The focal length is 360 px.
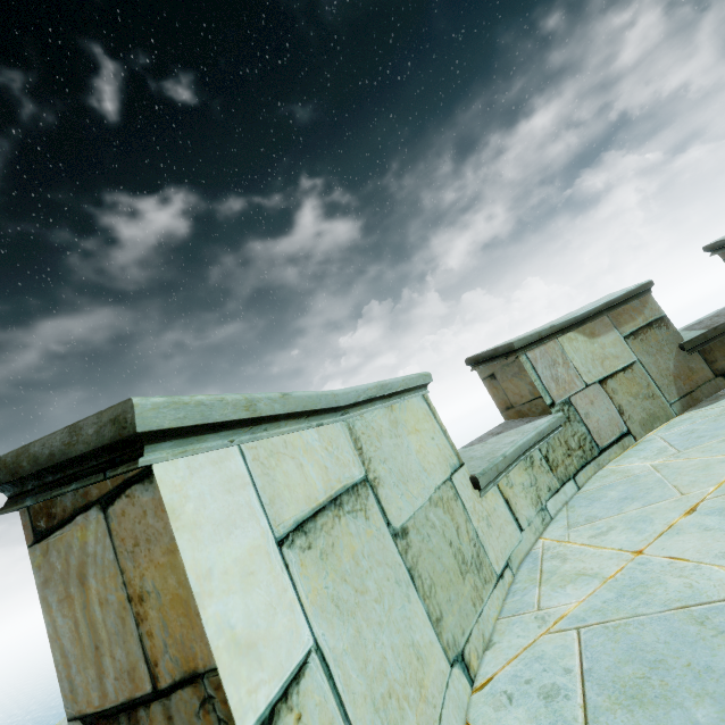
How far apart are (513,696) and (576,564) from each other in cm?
94

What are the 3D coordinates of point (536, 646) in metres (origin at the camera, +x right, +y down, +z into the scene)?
(0.79, 1.28, 1.63)

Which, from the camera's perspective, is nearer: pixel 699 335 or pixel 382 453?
pixel 382 453

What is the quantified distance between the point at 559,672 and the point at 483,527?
0.90 m

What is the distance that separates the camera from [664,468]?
2776mm

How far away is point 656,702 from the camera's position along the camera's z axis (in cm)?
115

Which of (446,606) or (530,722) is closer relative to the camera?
(530,722)

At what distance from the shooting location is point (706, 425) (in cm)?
322

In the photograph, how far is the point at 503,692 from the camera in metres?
1.47

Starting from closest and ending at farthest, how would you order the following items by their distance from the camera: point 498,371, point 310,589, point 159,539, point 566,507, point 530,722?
point 159,539 → point 310,589 → point 530,722 → point 566,507 → point 498,371

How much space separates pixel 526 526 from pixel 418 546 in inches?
51.0

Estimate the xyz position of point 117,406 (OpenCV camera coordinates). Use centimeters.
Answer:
(-55, 10, 82)

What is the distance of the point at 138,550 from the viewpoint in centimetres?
85

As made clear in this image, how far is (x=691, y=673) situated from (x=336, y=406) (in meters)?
1.54

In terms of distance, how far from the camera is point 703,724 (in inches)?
40.6

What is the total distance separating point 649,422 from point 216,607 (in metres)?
4.50

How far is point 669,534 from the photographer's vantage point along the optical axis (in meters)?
1.95

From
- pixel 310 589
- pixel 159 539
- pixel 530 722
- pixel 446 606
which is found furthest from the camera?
pixel 446 606

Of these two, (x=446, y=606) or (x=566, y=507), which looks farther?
(x=566, y=507)

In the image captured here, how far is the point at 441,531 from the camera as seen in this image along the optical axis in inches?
77.5

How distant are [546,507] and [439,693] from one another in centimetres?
192

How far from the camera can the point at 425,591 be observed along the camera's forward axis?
1.66 m

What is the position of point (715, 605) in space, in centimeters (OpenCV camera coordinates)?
(135, 93, 139)
